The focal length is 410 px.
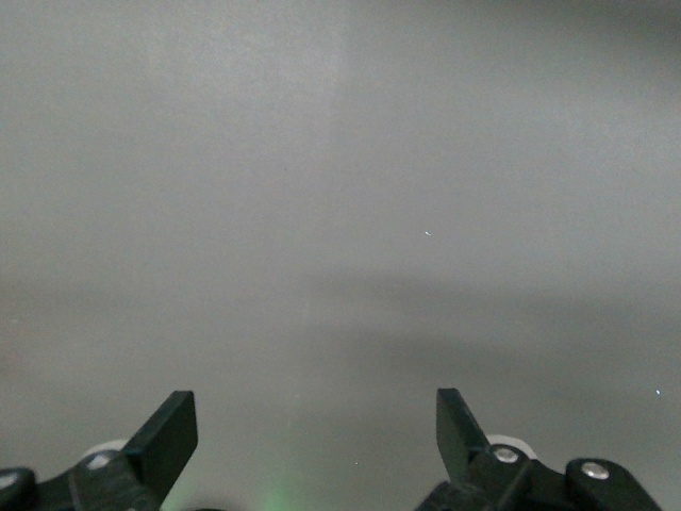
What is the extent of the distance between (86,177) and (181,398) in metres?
0.463

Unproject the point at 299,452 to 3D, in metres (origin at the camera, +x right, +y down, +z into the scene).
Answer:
(-0.064, 0.279, 0.594)

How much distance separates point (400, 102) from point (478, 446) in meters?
0.442

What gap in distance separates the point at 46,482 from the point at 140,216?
1.491ft

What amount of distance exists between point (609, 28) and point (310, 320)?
50.0 centimetres

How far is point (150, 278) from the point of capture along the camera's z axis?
1.735ft

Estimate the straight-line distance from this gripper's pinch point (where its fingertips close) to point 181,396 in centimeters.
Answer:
5.3

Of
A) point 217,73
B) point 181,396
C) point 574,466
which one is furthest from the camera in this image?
point 217,73

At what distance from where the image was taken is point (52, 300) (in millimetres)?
533

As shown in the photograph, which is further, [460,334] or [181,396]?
[460,334]

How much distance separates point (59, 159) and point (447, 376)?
568 mm

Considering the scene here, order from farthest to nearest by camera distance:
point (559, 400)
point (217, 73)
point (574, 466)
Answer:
point (559, 400), point (217, 73), point (574, 466)

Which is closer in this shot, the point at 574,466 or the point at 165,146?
the point at 574,466

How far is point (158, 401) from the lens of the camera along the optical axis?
1.874 ft

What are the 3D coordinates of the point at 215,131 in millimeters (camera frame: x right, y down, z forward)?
(-153, -153, 488)

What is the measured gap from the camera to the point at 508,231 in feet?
1.721

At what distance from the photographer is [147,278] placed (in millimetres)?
529

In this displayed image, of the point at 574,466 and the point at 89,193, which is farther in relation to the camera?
the point at 89,193

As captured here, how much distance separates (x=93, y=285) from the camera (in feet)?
1.737

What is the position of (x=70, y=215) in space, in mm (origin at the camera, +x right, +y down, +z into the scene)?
(-339, -55, 508)

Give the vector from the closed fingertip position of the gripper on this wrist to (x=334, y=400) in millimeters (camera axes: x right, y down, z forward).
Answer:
(-2, 134, 411)

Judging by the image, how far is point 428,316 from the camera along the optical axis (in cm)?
54.9

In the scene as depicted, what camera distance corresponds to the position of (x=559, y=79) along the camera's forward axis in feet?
1.586

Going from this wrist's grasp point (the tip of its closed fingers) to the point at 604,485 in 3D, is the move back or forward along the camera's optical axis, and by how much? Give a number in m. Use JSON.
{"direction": "back", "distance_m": 0.073}

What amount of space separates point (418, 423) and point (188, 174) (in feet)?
1.497

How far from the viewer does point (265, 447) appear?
0.591 metres

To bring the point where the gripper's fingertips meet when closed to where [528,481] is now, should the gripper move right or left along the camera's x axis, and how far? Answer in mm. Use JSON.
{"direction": "right", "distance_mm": 54}
